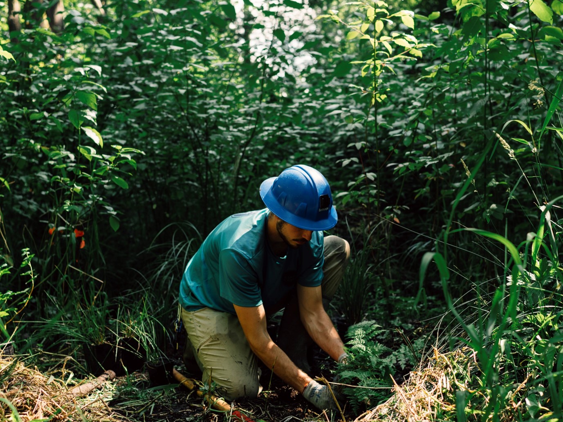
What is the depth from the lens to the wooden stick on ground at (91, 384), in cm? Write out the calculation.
Opposite edges: (67, 397), (115, 373)
Actual size across the view: about 28.1 cm
Apparent size = sqrt((115 - 67)^2 + (397 - 373)^2) = 54 px
Focal length: about 510 px
Distance from the camera = focal length * actual size / apparent size = 510 * 28.1 / 54 = 265.4 cm
